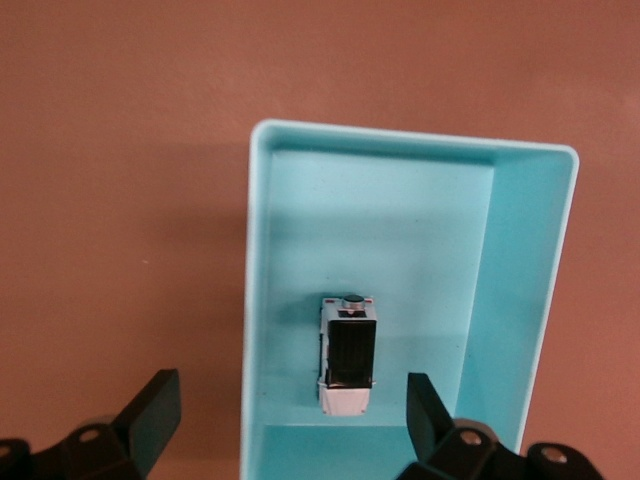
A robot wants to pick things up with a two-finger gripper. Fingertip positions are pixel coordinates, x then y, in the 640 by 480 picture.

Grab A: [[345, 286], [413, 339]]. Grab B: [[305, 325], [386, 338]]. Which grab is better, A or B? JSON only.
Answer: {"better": "B", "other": "slips"}

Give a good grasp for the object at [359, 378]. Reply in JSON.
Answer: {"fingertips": [[311, 355], [377, 355]]}

